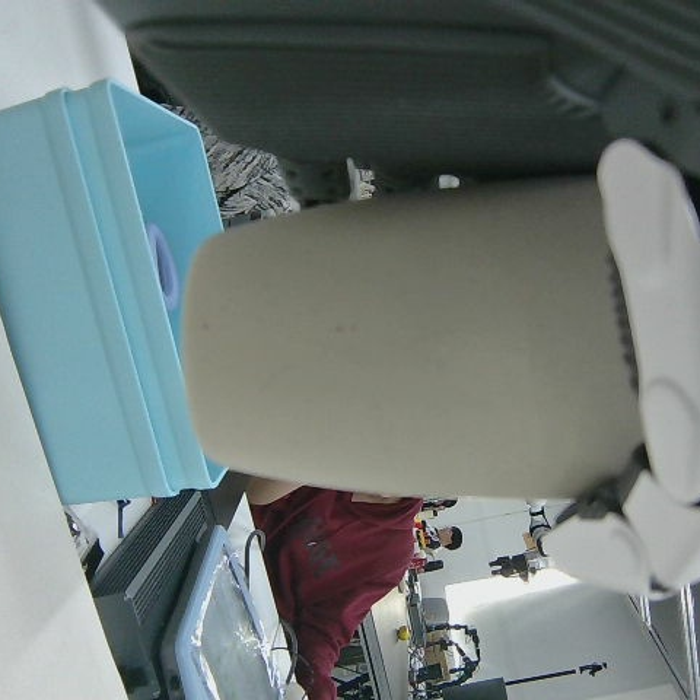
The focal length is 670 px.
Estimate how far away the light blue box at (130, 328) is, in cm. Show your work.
True span ≈ 31.2 cm
Endpoints: (58, 90), (180, 489)
Span in pixels = √((180 - 58)² + (489 - 90)²) = 417 px
Depth = focal length × true span / span in pixels = 670 × 31.2 / 417 = 50.1 cm
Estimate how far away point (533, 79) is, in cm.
8.2
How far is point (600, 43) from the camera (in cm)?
6.6
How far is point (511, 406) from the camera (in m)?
0.10
